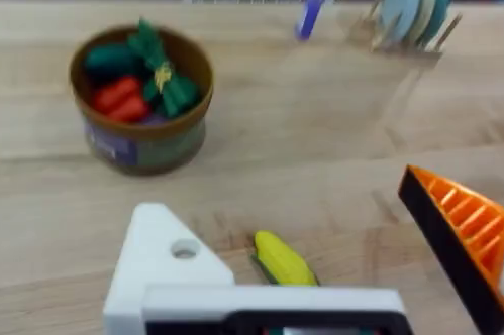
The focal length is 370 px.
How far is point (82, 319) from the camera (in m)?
0.326
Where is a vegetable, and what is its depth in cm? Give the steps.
Pixel: (282, 259)
Opposite edges: (267, 277), (294, 250)
Span in pixels = √((294 - 267)² + (277 - 250)²) = 38 px
Physical span ≈ 3.8 cm
Depth = focal length · physical span / span in pixels = 370 · 3.8 / 38 = 37.0 cm
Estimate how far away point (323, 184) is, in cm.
44.5
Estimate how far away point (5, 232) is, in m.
0.356
